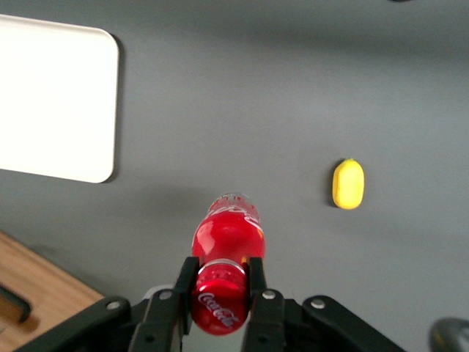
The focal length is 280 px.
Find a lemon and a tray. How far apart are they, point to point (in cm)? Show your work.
Lemon: at (347, 182), depth: about 45.9 cm
Tray: at (51, 94), depth: about 49.6 cm
Gap across the image: about 53.3 cm
Depth gap = 49.6 - 45.9 = 3.7 cm
Straight-line distance = sqrt(gap across the image^2 + depth gap^2) = sqrt(53.3^2 + 3.7^2) = 53.4 cm
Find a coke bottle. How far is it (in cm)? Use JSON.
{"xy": [227, 235], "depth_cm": 16.6}
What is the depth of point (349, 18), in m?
0.453
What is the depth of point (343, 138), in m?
0.491
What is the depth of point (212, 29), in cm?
46.5
